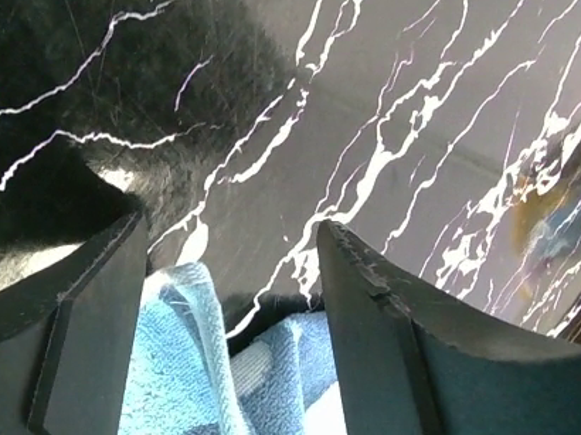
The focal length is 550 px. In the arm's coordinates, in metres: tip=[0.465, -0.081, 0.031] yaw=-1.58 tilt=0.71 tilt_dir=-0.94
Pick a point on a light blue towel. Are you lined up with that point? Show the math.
Light blue towel: pixel (213, 424)
Spot straight below the gripper: (195, 201)
Offset right in the picture: about -0.013 m, after correcting for the viewing angle (in raw pixels, the point is right of the landing spot)
Offset up in the picture: about -0.058 m
Picture right, in the arm's axes = (cos(yaw), sin(yaw)) = (cos(-1.58), sin(-1.58)) = (-0.009, -1.000)
Picture up, in the arm's axes = (-sin(yaw), cos(yaw)) = (1.000, -0.009)
Move = offset right * picture right + offset up * picture up = -0.013 * (-0.009, -1.000) + (-0.058) * (1.000, -0.009) = (-0.058, 0.014) m
Target = tip + move = (0.465, -0.081) + (-0.058, 0.014) = (0.407, -0.067) m
Length of the move = sqrt((-0.058)^2 + 0.014^2) = 0.060 m
Lined up (within 0.02 m)? 0.060 >= 0.02, so no
